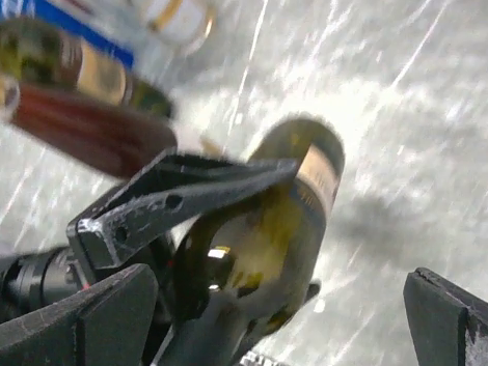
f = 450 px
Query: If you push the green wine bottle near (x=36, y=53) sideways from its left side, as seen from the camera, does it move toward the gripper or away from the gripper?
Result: toward the gripper
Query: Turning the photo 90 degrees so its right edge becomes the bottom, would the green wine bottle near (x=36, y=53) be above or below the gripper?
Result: above
